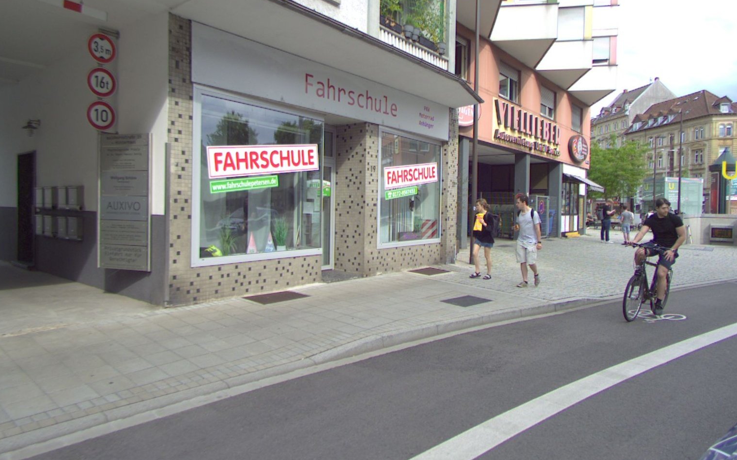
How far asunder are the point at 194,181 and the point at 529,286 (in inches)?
255

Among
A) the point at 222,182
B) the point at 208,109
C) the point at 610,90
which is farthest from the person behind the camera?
the point at 610,90

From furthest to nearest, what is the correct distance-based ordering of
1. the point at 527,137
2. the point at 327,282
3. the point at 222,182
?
1. the point at 527,137
2. the point at 327,282
3. the point at 222,182

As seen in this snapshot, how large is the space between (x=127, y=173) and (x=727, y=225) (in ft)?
106

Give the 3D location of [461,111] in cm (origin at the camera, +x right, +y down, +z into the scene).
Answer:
(283, -351, 1477)

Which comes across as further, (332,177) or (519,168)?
(519,168)

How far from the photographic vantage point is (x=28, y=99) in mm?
9448

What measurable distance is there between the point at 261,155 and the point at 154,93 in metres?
1.78

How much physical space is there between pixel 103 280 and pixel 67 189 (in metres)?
1.76

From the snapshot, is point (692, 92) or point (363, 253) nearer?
point (363, 253)

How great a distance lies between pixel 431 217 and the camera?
12104 mm

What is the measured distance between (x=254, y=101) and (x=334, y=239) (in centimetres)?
354

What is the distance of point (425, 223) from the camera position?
12.1 meters

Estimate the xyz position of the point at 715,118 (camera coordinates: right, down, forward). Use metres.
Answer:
(49.85, -15.48, 71.83)

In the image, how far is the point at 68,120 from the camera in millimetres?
8174

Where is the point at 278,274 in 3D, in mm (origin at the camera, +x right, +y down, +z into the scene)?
(-1473, 690, 7768)

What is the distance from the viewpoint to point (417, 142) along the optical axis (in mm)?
12359

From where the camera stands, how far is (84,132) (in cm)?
771

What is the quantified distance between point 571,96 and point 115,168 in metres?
22.5

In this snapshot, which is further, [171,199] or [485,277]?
[485,277]

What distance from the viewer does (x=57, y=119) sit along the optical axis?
8.49m

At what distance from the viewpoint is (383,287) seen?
330 inches

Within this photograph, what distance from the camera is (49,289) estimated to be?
23.4ft
